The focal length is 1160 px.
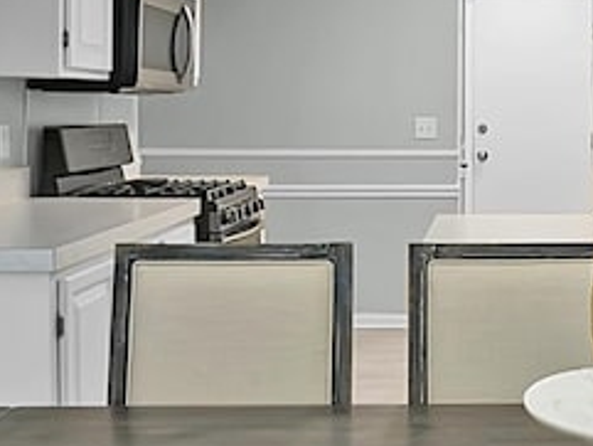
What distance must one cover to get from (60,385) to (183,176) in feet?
11.7

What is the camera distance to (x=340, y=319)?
197 centimetres

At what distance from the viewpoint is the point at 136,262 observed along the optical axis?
2.05 m

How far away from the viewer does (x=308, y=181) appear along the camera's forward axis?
6.40m

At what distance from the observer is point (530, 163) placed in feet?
24.0

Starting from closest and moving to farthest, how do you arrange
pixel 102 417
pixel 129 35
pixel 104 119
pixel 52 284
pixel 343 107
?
pixel 102 417, pixel 52 284, pixel 129 35, pixel 104 119, pixel 343 107

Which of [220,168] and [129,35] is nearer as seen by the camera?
[129,35]

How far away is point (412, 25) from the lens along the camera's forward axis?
626 centimetres

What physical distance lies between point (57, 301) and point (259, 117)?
3.60 meters

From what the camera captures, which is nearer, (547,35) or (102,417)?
(102,417)

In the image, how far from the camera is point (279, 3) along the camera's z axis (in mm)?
6336

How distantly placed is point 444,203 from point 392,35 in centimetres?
96

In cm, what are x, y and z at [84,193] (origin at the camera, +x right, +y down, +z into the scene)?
(-80, -12, 467)

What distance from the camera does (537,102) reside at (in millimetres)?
7313

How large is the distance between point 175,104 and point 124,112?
2.78 ft

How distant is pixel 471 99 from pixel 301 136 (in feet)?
4.93

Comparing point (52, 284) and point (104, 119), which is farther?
point (104, 119)

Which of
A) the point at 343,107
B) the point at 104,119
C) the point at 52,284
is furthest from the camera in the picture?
the point at 343,107

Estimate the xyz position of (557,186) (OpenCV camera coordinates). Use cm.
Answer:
(166, -23, 729)

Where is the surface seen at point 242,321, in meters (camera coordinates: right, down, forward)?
(-0.09, 0.17, 2.01)

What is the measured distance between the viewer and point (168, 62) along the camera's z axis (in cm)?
488

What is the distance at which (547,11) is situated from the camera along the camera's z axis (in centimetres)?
725

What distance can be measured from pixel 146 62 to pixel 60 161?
0.49 meters
